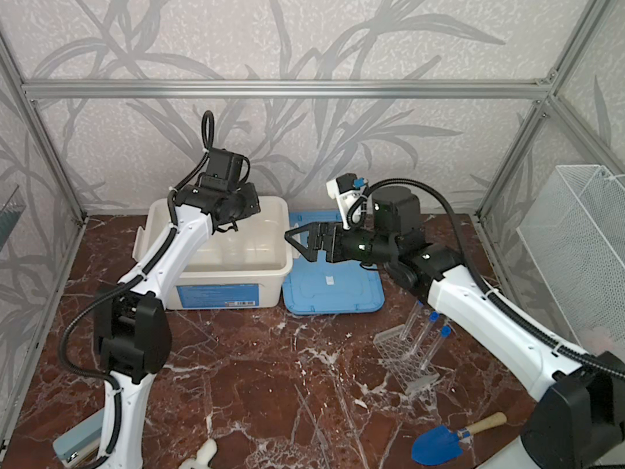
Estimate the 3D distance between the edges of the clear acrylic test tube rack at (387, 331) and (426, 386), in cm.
13.7
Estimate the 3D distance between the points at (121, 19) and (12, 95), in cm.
30.9
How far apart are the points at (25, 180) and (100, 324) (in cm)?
62.4
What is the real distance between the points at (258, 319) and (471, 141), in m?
0.72
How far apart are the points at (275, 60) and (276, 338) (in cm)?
62.5
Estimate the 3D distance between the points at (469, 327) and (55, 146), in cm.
102.5
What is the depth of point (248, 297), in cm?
98.6
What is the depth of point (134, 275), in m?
0.58
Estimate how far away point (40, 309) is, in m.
1.08
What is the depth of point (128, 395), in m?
0.60
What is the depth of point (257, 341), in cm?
97.6
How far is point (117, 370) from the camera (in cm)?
60.3
